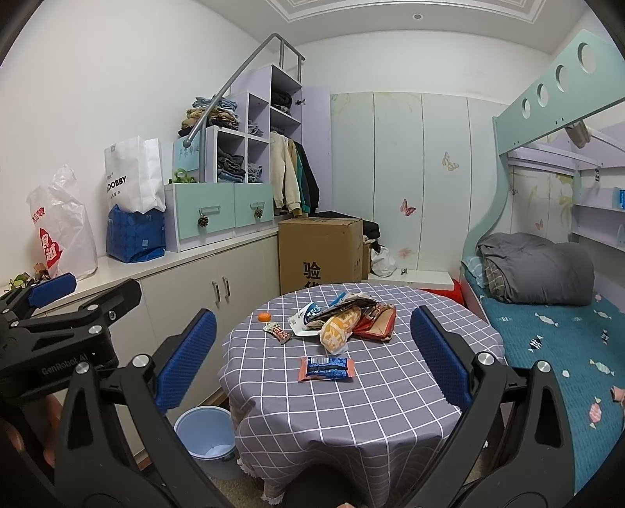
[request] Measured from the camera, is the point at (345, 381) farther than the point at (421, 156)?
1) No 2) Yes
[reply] 1
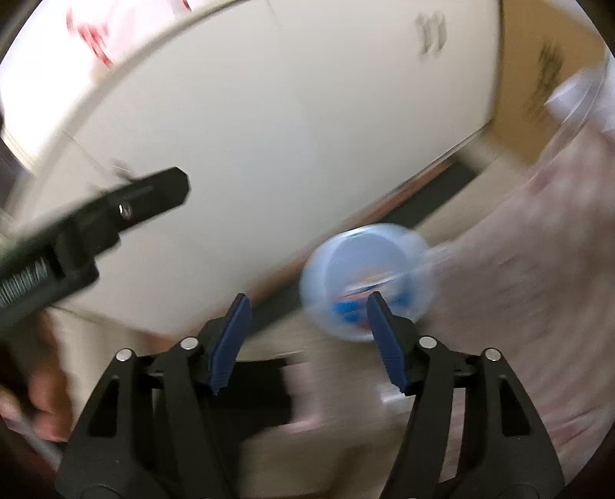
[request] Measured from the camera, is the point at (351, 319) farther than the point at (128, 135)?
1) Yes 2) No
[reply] 1
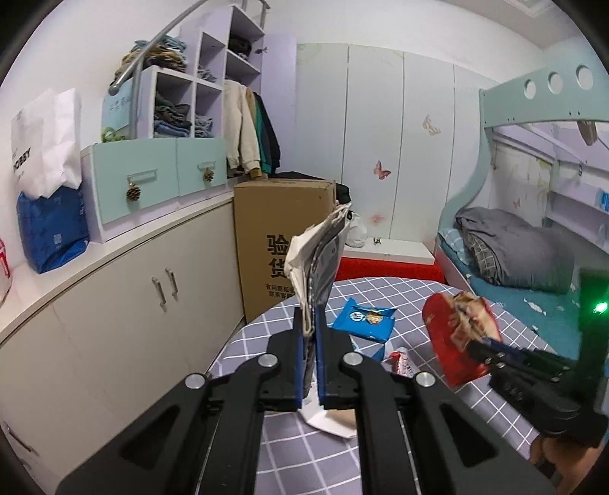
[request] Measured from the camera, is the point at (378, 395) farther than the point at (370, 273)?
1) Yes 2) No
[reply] 2
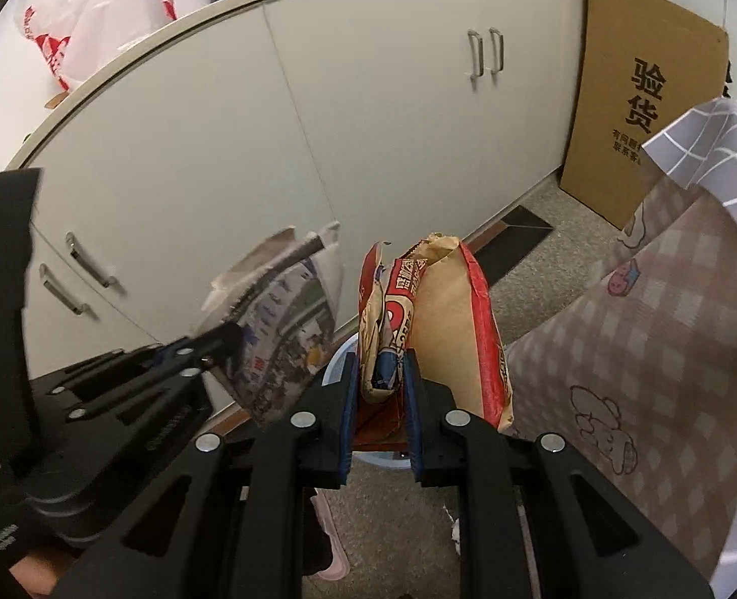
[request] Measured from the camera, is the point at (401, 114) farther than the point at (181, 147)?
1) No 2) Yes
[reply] 2
